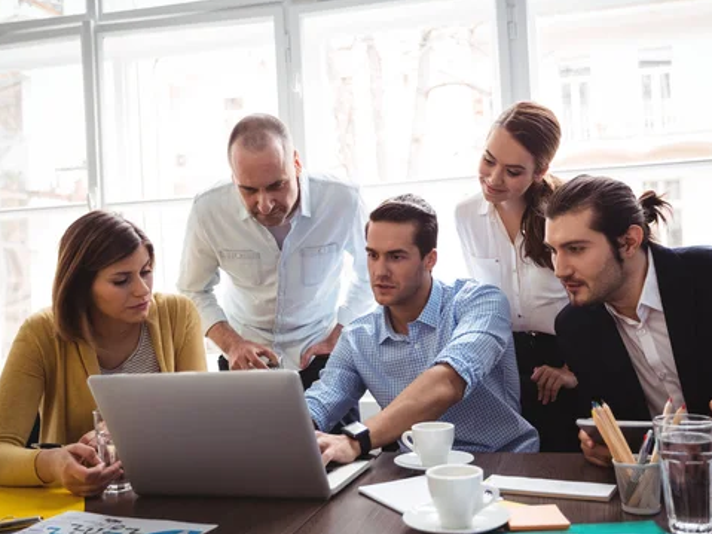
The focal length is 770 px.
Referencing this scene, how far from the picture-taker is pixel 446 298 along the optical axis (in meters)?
2.05

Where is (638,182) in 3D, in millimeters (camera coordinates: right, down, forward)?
(1116, -335, 3002)

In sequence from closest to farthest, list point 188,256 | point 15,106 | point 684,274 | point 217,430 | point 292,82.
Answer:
point 217,430 → point 684,274 → point 188,256 → point 292,82 → point 15,106

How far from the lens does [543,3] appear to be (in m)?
3.07

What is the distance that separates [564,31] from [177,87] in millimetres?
1725

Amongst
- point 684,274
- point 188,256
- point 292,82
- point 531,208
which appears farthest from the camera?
point 292,82

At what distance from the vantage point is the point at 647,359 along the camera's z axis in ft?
5.93

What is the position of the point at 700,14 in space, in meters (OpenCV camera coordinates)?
(1.33, -0.98, 2.92)

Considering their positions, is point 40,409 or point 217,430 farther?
point 40,409

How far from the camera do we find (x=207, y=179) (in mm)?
3498

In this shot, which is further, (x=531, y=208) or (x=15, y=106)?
(x=15, y=106)

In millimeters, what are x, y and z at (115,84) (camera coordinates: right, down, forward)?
(-1113, -846, 3594)

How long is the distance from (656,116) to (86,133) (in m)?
2.41

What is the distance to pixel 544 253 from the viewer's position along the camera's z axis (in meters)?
2.26

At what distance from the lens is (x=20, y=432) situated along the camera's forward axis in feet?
5.70

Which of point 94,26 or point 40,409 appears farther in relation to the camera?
point 94,26

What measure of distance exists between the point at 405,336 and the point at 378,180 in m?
1.37

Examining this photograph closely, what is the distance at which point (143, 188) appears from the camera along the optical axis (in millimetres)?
3581

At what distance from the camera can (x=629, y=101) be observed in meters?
3.00

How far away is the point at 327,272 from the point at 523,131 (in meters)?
0.85

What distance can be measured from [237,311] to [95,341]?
2.61ft

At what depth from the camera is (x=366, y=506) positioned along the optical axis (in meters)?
1.23

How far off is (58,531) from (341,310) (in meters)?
1.56
